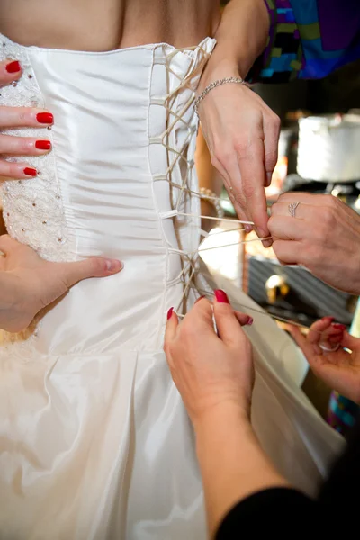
In this picture, how far from the camera is the silver bracelet at [214, 85]?
Options: 25.6 in | 14.2 in | 82.3 in | 45.9 in
25.6 in
